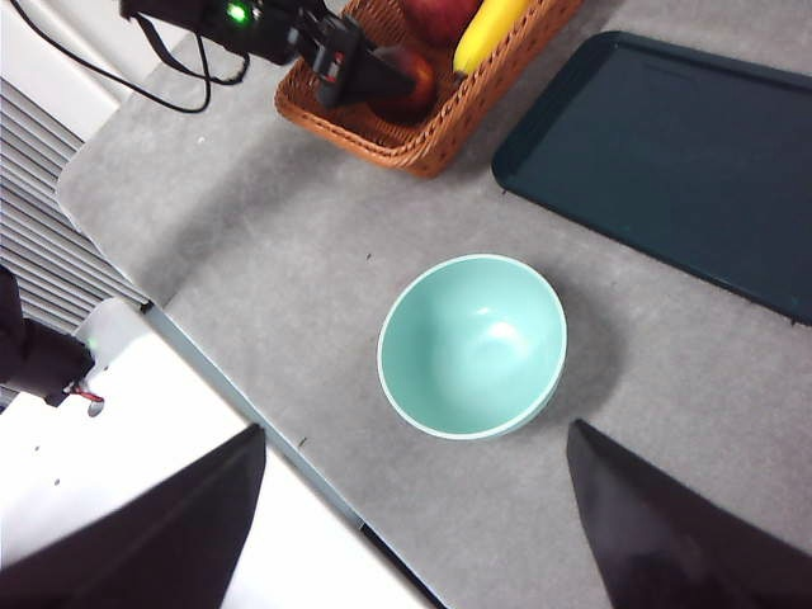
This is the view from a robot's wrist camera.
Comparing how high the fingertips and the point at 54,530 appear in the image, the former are higher.
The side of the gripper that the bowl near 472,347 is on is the right.
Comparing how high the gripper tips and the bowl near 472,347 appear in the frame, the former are lower.
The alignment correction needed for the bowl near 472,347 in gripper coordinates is 39 mm right and 102 mm down.
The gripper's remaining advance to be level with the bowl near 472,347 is 259 mm.
